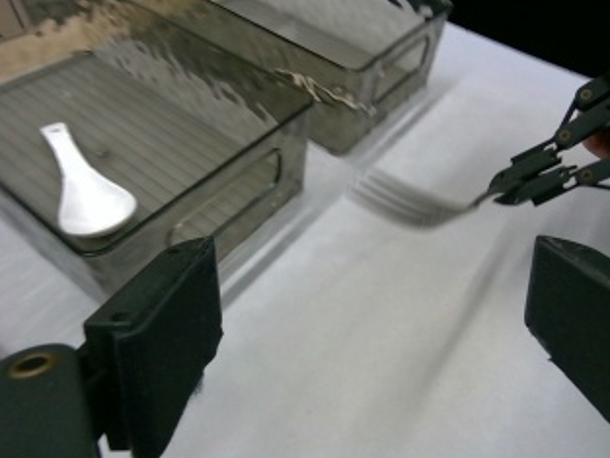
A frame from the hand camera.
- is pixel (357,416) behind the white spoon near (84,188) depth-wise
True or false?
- false
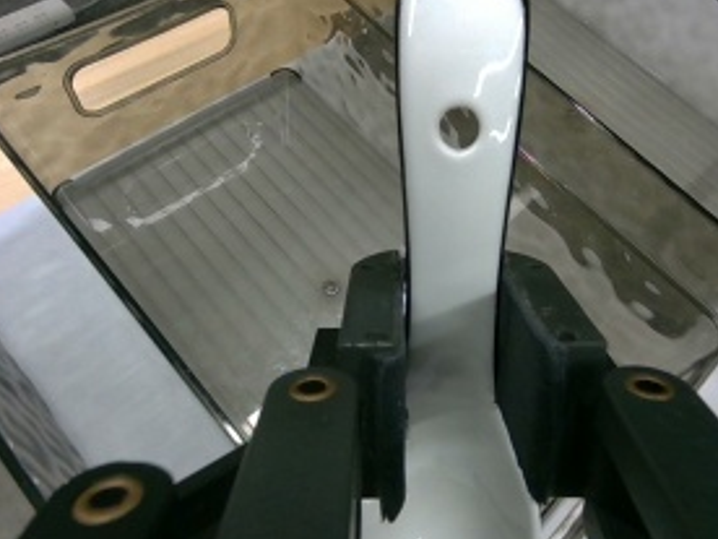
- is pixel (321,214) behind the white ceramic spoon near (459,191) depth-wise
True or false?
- true
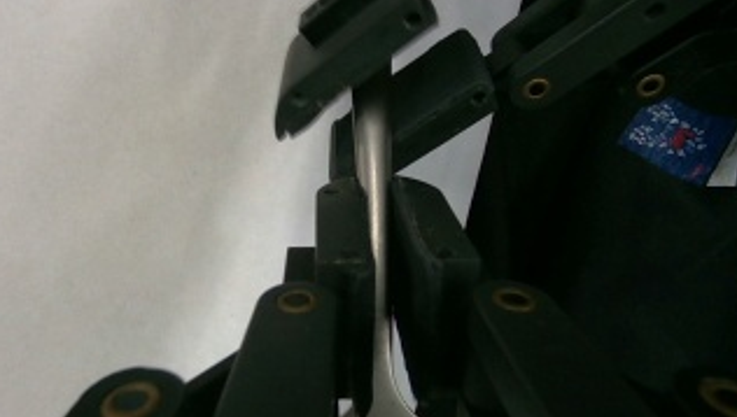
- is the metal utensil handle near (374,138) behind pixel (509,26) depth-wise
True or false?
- false
